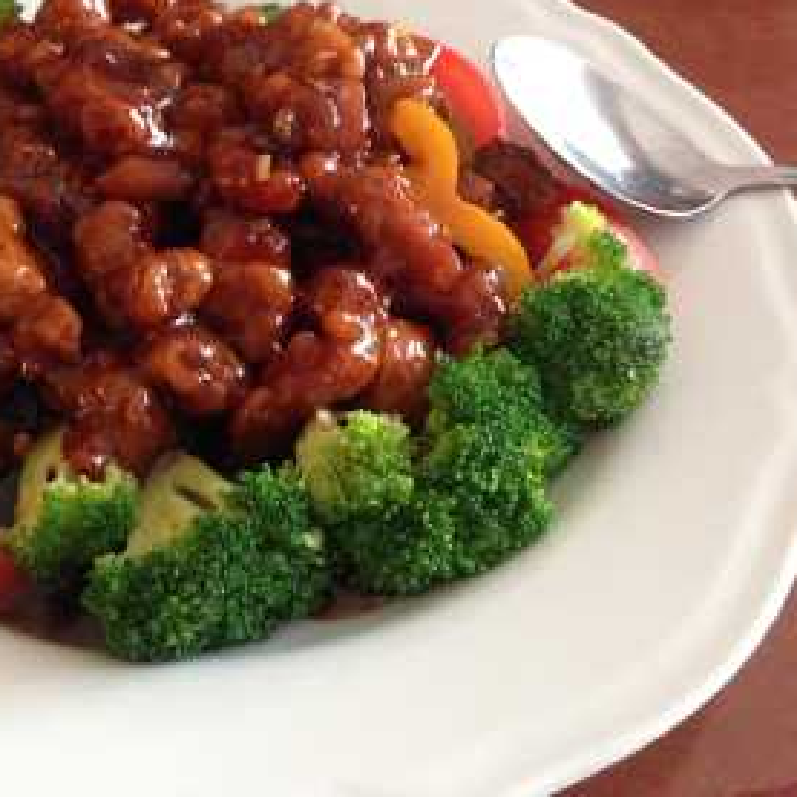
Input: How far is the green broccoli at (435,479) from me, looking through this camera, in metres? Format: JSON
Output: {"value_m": 0.487}
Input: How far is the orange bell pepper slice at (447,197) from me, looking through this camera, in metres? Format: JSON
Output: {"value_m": 0.530}
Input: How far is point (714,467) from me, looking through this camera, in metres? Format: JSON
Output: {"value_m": 0.489}
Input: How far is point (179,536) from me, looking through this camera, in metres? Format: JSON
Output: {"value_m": 0.479}
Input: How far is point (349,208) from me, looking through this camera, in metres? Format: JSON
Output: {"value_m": 0.515}
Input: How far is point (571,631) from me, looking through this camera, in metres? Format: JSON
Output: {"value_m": 0.462}
